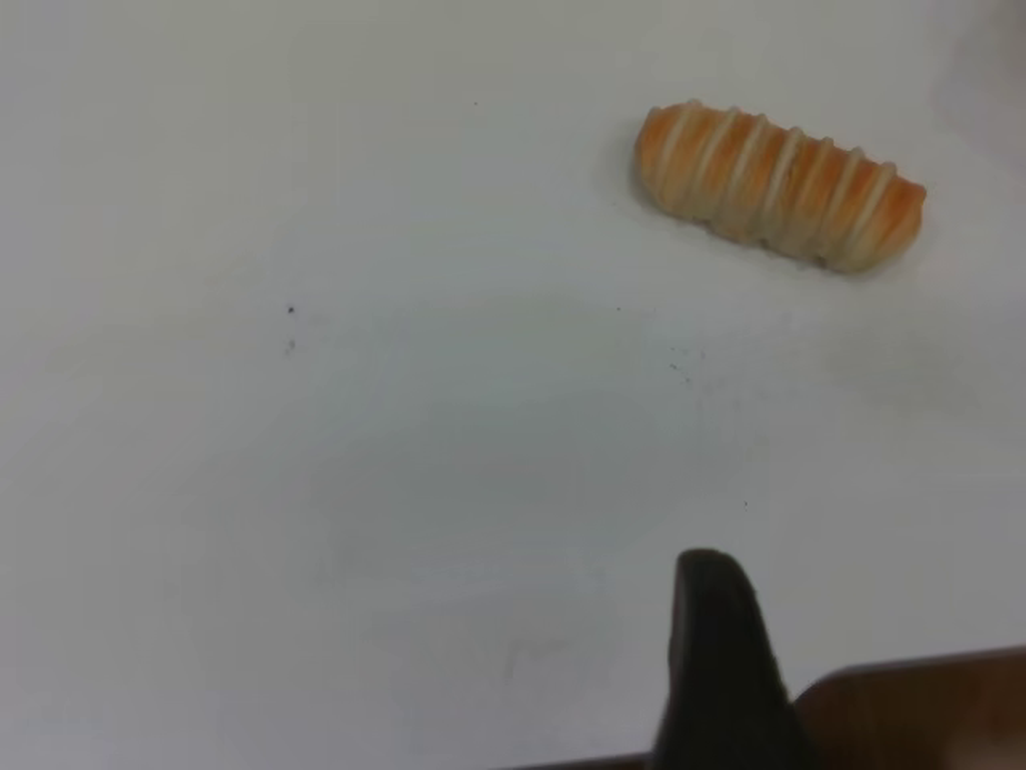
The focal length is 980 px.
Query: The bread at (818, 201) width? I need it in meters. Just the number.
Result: 0.05
